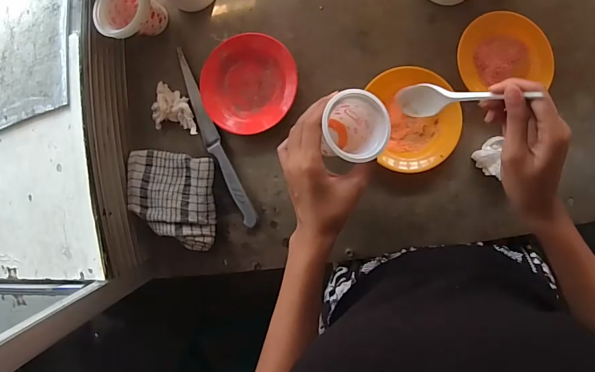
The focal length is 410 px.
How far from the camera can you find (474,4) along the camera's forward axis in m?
0.45

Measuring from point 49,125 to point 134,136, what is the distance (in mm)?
126

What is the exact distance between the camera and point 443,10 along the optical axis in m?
0.45

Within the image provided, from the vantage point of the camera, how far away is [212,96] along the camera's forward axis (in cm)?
49.9

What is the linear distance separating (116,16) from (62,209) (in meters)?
0.25

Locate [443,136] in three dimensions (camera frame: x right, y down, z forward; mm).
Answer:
(171, -59, 465)

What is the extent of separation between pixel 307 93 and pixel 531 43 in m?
0.28

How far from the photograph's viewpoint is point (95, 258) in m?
0.45

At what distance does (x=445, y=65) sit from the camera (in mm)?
459

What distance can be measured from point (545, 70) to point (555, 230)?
0.23 meters

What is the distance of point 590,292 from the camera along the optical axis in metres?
0.28

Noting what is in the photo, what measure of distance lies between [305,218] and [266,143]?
0.456ft

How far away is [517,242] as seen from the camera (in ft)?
1.60

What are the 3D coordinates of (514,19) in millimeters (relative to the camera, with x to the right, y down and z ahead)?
(258, -206, 423)

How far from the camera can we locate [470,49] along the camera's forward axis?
0.44 m

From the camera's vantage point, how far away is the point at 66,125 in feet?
1.48

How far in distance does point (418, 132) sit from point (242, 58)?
0.781ft

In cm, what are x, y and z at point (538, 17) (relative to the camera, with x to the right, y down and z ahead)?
(30.8, -22.5, 44.0)
